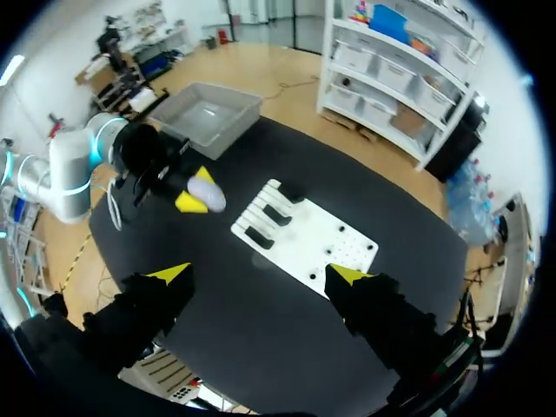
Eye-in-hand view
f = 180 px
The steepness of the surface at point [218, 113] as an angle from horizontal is 2 deg.
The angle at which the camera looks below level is 67 deg.
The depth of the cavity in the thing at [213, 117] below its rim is 7.7 cm.
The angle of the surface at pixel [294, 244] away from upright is 89 deg.
